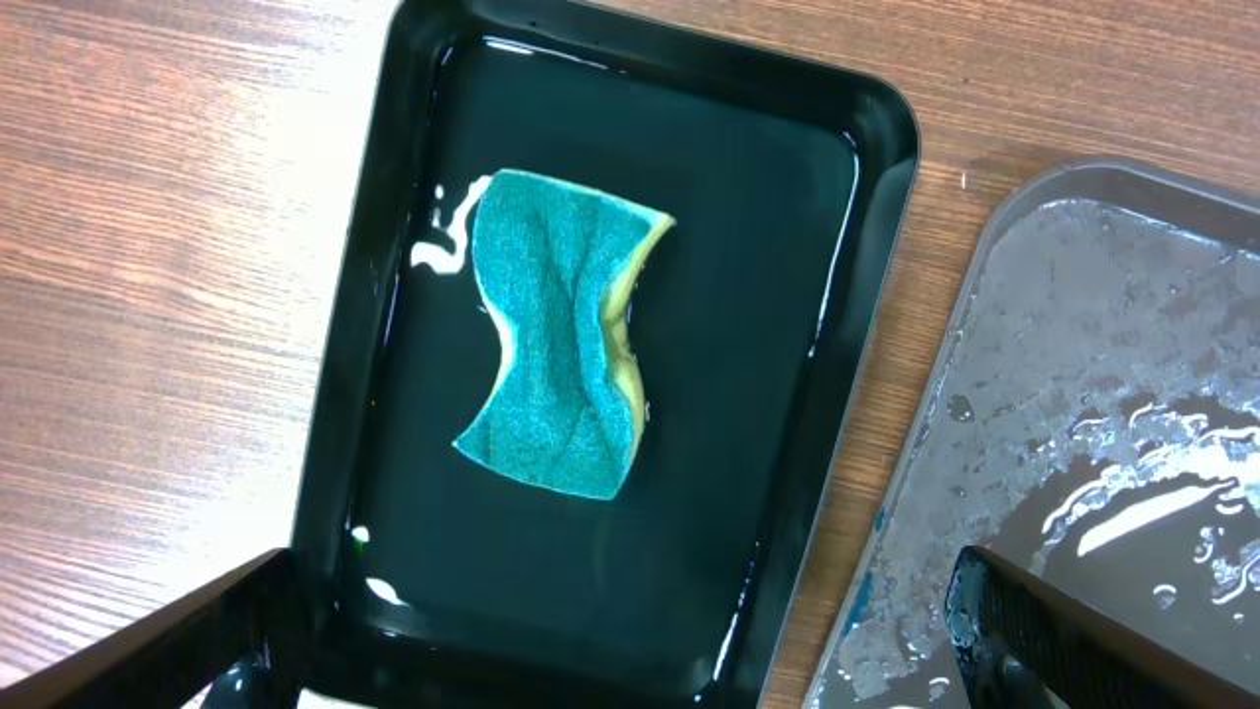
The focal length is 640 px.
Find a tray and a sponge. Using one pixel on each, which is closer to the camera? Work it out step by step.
Tray: at (518, 591), depth ≈ 27.7 cm
Sponge: at (566, 239), depth ≈ 23.0 cm
Comparison: 23.0 < 27.7
Answer: sponge
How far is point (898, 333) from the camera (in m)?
0.266
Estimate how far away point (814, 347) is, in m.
0.262
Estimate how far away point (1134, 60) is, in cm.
25.2
